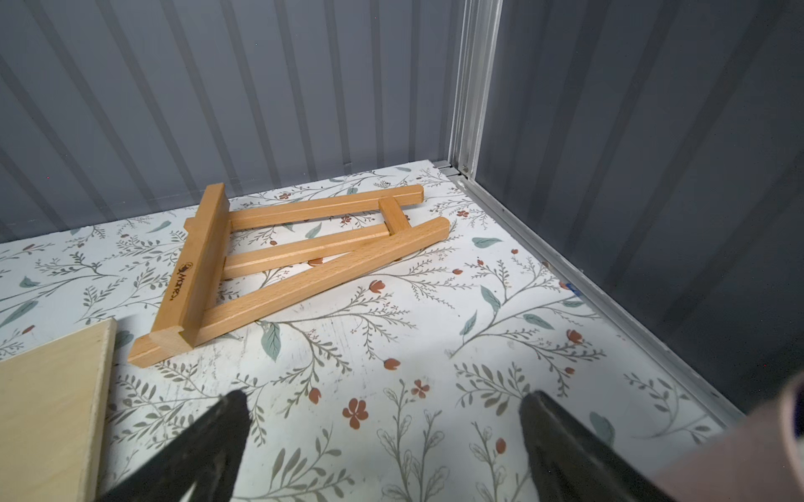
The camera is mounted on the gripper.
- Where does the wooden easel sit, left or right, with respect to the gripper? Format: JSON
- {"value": "left"}
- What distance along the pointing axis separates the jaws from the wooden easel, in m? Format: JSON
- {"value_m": 0.094}
